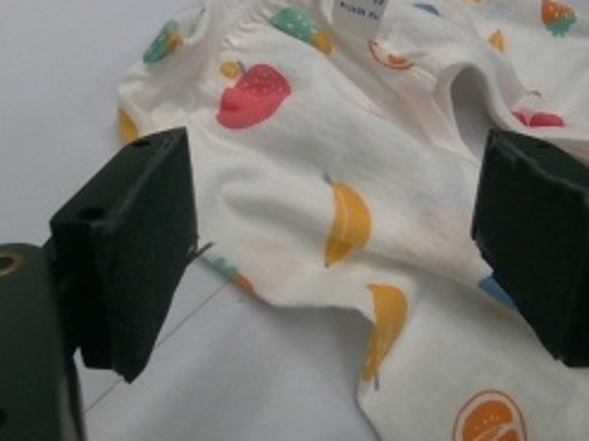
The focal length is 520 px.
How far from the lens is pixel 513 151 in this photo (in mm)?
101

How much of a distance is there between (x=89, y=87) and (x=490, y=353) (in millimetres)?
176

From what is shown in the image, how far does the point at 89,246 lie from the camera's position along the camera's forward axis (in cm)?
7.4

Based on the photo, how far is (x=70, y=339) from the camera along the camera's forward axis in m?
0.072

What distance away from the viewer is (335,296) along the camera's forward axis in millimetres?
177

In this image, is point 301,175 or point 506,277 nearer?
point 506,277

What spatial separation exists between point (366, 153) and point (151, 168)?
0.420ft

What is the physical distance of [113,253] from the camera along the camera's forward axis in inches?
2.97

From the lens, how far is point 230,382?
0.156m

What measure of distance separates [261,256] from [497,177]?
9.2 centimetres

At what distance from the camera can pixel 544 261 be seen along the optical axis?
9.0 cm

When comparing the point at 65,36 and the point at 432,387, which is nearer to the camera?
the point at 432,387

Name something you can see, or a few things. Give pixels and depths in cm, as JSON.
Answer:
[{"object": "cloth", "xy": [342, 218], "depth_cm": 19.2}]

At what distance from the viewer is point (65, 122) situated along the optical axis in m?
0.184

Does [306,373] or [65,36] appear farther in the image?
[65,36]

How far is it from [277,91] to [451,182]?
3.07 inches

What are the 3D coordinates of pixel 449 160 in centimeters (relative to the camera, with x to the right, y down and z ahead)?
(6.3, -2.4, 21.0)

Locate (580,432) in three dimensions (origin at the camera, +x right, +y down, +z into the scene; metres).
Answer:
(0.098, 0.073, 0.175)
